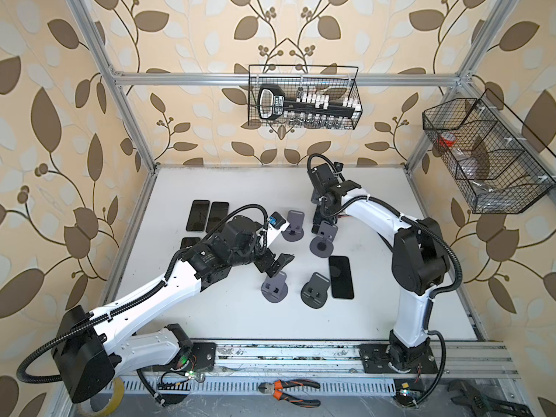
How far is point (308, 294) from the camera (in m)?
0.82
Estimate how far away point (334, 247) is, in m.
0.98
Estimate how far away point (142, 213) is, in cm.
109.1
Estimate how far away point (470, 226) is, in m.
0.92
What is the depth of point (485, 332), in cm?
83.8
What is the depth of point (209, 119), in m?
1.08
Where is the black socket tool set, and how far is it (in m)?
(273, 104), 0.862 m
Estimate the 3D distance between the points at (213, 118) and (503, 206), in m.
0.95
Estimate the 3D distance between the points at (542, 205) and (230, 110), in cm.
96.3
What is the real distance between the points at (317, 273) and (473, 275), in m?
0.54
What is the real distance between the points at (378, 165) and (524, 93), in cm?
57.9
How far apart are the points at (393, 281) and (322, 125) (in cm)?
54.2
